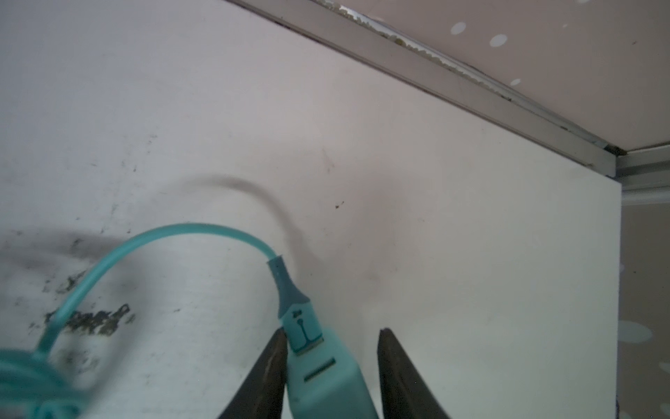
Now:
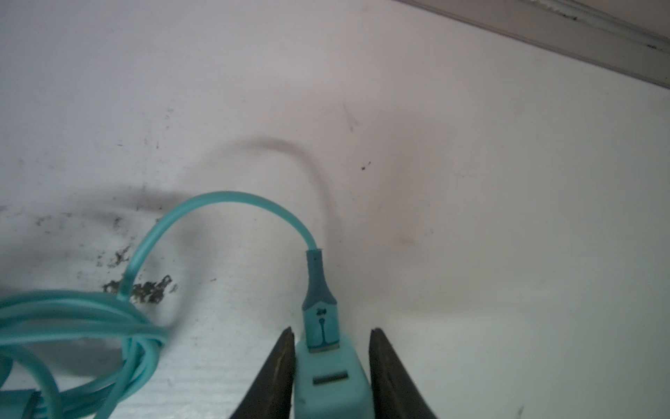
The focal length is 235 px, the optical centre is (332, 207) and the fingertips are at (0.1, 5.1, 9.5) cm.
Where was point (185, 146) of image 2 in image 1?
[164, 172]
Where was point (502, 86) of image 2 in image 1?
[455, 148]
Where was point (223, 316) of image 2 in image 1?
[183, 350]
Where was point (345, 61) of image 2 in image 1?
[325, 112]
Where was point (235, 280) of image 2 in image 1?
[200, 311]
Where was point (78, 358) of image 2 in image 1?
out of view
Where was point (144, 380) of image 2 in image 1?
out of view
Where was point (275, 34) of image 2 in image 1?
[264, 81]
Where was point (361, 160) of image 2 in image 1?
[335, 199]
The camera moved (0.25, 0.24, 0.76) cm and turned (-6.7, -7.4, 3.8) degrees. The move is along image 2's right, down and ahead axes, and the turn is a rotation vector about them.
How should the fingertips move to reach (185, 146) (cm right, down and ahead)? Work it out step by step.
Match in image 1: (164, 172)
Lens distortion: small
Corrected for the turn = (164, 172) rotated by (6.7, 7.4, -3.8) degrees = (201, 157)
Disparity in x = 201 − 185 = 16 px
Pixels from centre = 201 − 332 = -131 px
Depth = (focal length × move right − pixels from centre × move ahead) / disparity = (235 × 0.25 − (-131) × 0.76) / 16 = (58.75 − (-99.56)) / 16 = 158.31 / 16 = 9.9 cm
Right of the camera ≈ -6.2 cm
Down from the camera ≈ -2.4 cm
Offset = (right, down, depth) − fingertips = (-6.2, -2.4, 9.9) − (0.1, 5.1, 9.5) = (-6.3, -7.5, 0.4) cm
Between the fingers? no
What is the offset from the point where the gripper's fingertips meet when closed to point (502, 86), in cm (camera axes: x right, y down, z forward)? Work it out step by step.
Match in image 1: (455, 148)
Lens distortion: small, but non-square pixels can throw off triangulation
Depth ≈ 12.7 cm
Right of the camera ≈ 9.2 cm
Down from the camera ≈ -6.1 cm
Offset = (right, down, depth) − fingertips = (9.2, -6.1, 12.7) − (0.1, 5.1, 9.5) = (9.1, -11.2, 3.2) cm
Between the fingers? no
